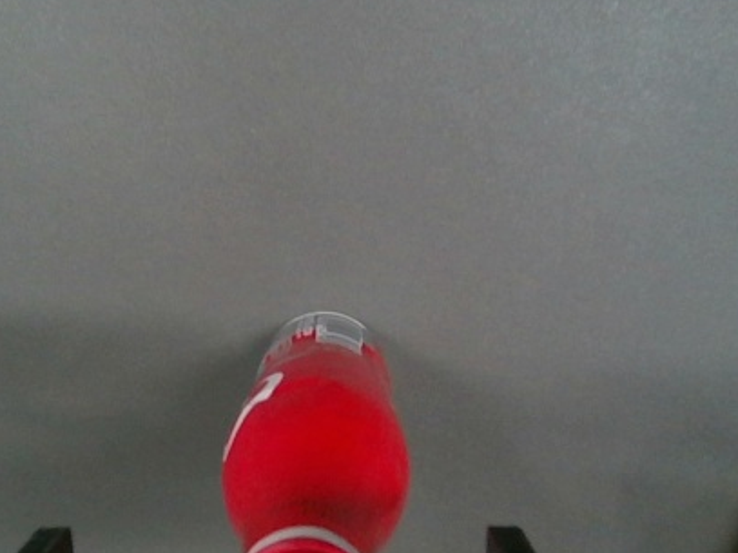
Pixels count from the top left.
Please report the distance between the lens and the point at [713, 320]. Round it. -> 28 cm
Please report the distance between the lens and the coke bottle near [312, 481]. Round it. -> 15 cm
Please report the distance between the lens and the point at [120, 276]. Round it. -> 27 cm
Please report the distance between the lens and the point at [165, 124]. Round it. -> 26 cm
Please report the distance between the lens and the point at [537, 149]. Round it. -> 27 cm
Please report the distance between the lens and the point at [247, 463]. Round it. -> 16 cm
